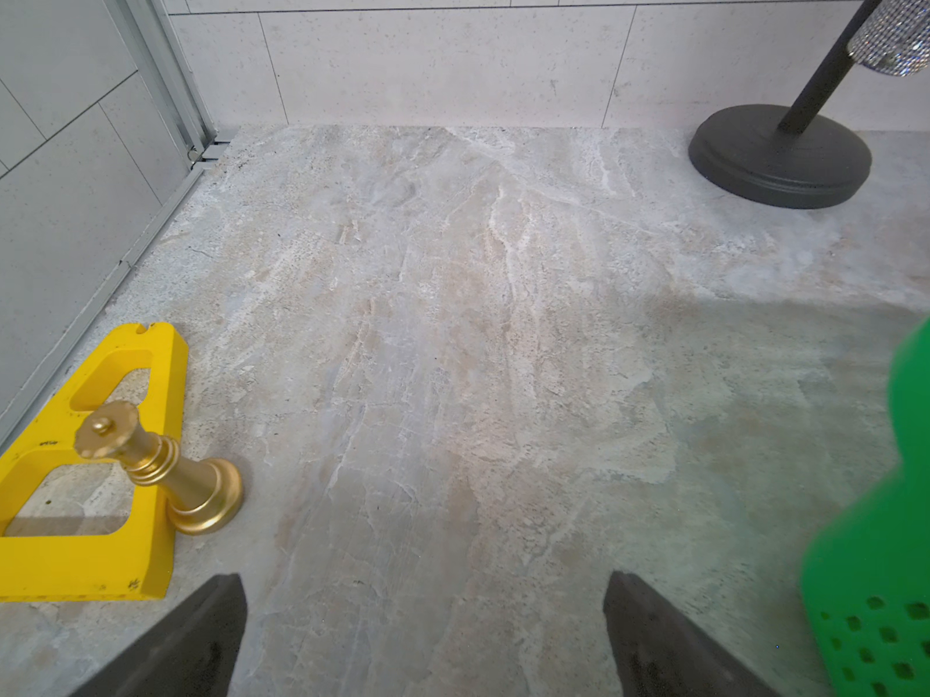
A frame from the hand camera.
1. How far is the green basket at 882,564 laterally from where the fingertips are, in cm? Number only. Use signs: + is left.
-12.3
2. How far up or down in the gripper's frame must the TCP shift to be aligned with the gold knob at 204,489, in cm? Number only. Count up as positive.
-2.2
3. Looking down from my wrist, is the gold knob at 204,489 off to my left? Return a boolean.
True
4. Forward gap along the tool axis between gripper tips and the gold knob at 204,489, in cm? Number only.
5.4
